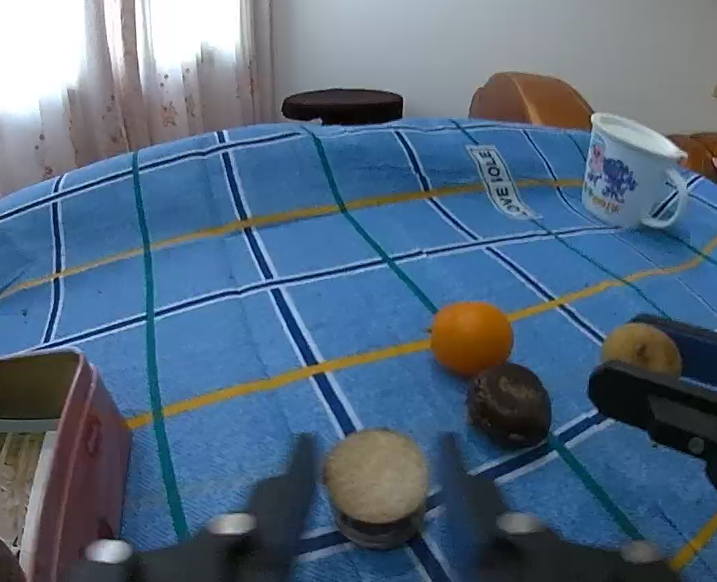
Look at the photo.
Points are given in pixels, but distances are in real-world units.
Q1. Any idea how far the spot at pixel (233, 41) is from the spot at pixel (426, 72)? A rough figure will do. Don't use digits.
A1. one hundred ten centimetres

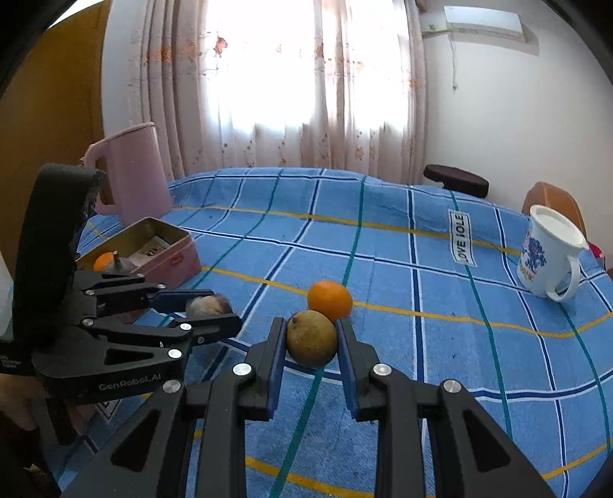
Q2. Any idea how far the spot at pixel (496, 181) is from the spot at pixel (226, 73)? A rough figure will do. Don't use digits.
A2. two hundred thirty-one centimetres

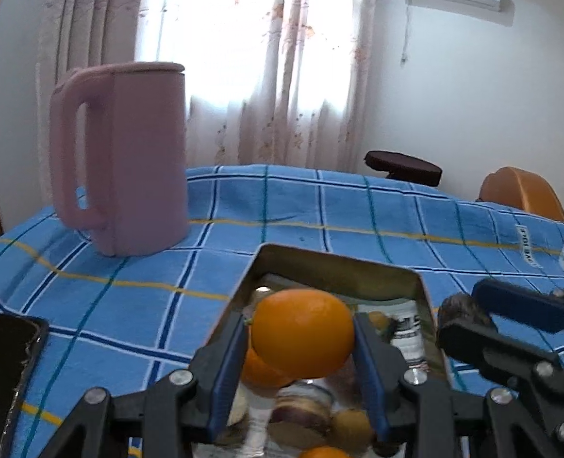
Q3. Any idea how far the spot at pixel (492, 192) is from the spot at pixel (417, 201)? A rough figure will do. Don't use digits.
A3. one hundred sixty-four centimetres

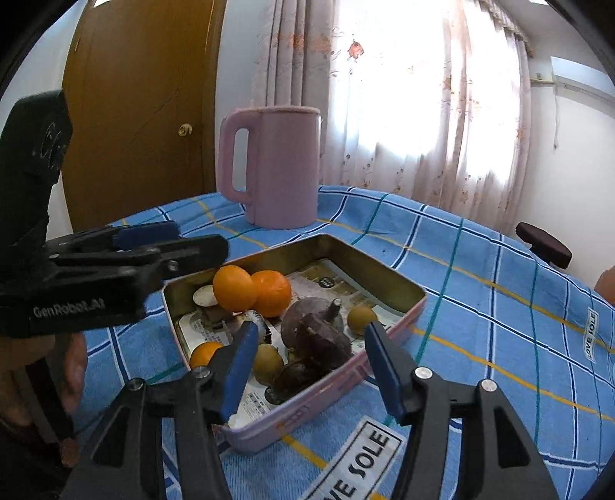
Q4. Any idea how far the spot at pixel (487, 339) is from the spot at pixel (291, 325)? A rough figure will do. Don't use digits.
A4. twenty-two centimetres

